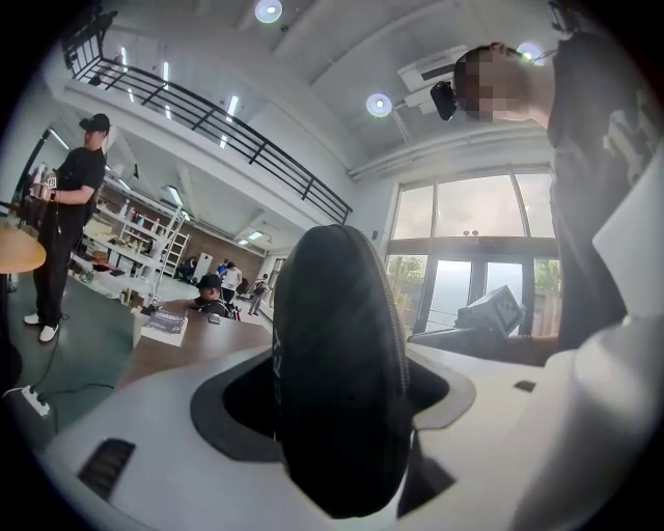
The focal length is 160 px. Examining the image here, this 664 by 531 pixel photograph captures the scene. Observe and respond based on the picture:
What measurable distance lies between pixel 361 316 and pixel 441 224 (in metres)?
3.308

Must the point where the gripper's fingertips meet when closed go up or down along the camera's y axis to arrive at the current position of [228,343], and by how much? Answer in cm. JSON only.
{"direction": "down", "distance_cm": 36.3}

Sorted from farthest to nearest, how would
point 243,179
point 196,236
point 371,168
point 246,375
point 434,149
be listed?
point 196,236
point 371,168
point 434,149
point 243,179
point 246,375

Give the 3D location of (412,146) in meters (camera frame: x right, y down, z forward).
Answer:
(1.727, -2.690, 2.778)

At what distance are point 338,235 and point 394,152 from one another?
4.301 metres

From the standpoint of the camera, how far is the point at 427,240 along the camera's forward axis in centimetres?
265.3

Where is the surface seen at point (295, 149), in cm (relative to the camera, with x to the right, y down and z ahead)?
(-88.6, -262.9, 297.5)

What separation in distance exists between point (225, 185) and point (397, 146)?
3.983 m

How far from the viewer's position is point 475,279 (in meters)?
1.883

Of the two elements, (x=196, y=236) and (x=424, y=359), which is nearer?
(x=424, y=359)

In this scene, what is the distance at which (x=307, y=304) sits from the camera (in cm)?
8.2

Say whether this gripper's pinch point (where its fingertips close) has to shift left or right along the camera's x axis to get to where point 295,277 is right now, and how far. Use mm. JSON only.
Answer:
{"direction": "left", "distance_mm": 31}

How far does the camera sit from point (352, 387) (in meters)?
0.065

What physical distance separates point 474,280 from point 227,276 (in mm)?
5242

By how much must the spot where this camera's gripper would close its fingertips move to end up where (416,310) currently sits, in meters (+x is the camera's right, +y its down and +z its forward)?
(1.391, 0.693, 2.352)

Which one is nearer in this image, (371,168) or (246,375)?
(246,375)

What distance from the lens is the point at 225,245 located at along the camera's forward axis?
212.34 inches

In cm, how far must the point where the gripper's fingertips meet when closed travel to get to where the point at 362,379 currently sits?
4.5

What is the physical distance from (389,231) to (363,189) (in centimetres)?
169.6

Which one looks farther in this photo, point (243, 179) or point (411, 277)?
point (411, 277)

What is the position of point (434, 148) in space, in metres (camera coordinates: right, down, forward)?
(2.089, -2.497, 2.505)

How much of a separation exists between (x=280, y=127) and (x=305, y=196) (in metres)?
1.766

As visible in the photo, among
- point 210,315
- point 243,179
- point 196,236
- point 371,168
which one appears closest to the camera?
point 210,315

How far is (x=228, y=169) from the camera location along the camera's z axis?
202.6 cm

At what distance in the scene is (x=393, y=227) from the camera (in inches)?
131.25

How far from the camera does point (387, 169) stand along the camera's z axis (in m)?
3.514

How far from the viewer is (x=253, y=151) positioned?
7.918 feet
